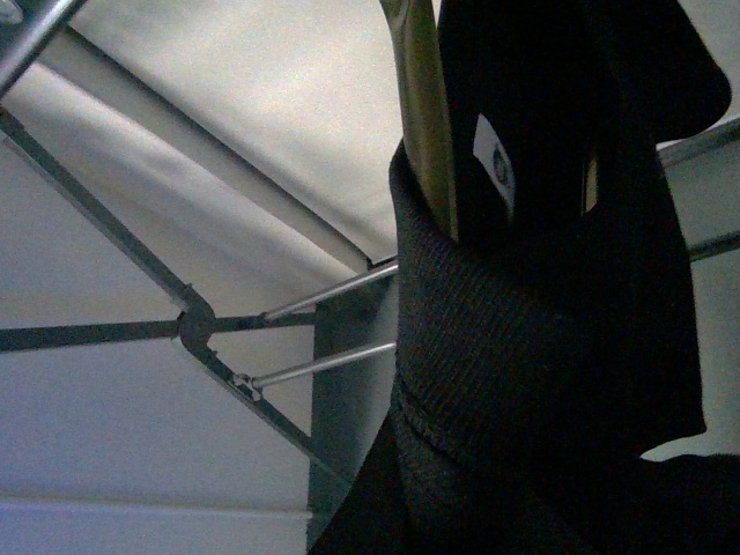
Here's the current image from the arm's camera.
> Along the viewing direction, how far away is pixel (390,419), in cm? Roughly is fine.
Maybe 7 centimeters.
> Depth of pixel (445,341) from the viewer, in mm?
Somewhere near 66 millimeters.
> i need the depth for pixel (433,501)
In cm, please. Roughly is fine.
Roughly 6 centimeters.
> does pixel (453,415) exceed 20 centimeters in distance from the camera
No
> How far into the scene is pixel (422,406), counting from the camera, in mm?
Approximately 68 millimeters.
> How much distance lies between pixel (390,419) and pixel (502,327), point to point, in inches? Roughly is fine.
The distance is about 1 inch.
